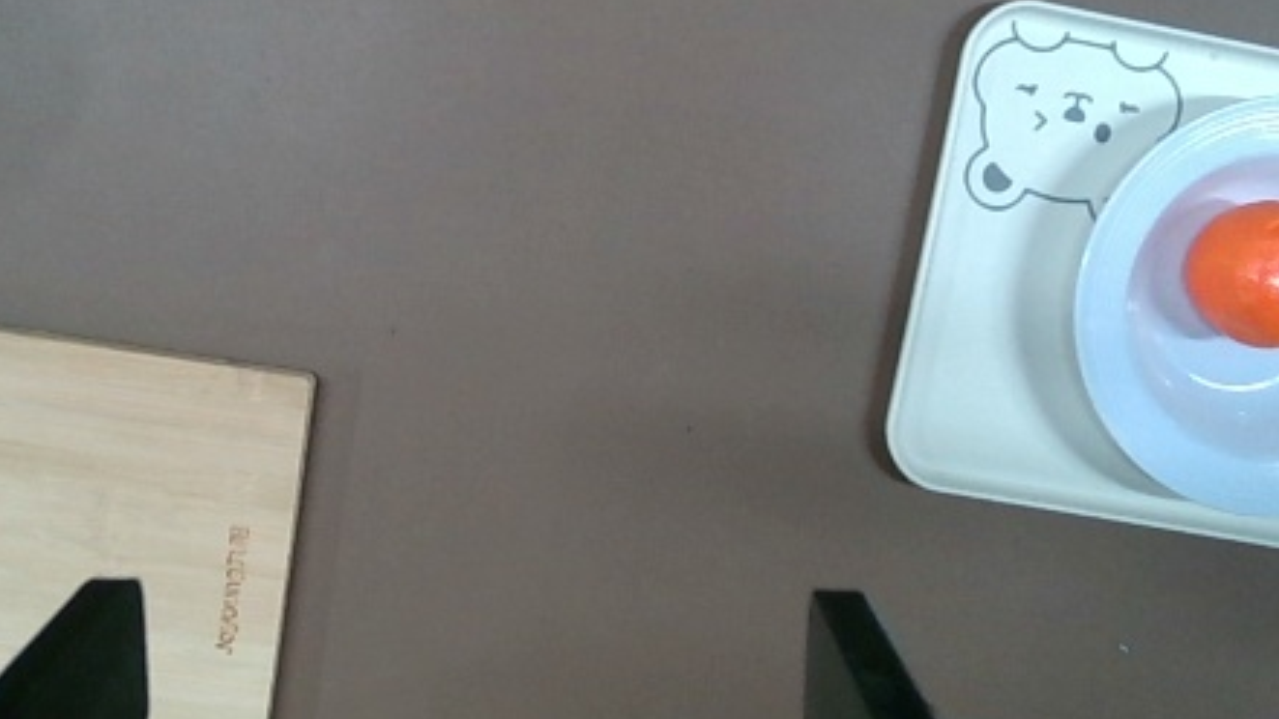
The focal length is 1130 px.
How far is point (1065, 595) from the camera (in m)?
0.622
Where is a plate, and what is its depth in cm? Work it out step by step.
Pixel: (1245, 430)
Edge pixels: (1270, 100), (1270, 511)
Size in pixels = 511 - 100 = 411 px
Real size ≈ 22.7 cm
Distance from the camera = focal length × real size / size in pixels = 1130 × 22.7 / 411 = 62.4 cm
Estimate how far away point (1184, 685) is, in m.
0.627
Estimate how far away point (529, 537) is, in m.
0.609
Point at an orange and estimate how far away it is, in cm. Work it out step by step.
Pixel: (1271, 271)
Edge pixels: (1271, 201), (1271, 346)
Size in pixels = 346 - 201 = 145 px
Real size ≈ 7.5 cm
Distance from the camera = focal length × real size / size in pixels = 1130 × 7.5 / 145 = 58.4 cm
